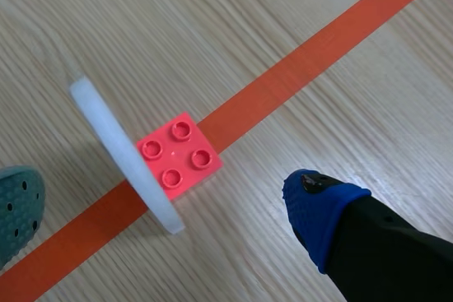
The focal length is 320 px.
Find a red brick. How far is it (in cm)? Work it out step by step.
Position in the image: (179, 155)
Edges: (161, 127), (197, 182)
Size in pixels = sqrt((197 - 161)^2 + (182 - 127)^2) = 66 px
Physical size: about 3.1 cm
Distance from the camera = focal length * physical size / size in pixels = 320 * 3.1 / 66 = 15.0 cm
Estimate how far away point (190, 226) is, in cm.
16.5
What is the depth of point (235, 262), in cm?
16.2
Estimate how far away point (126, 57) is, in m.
0.18
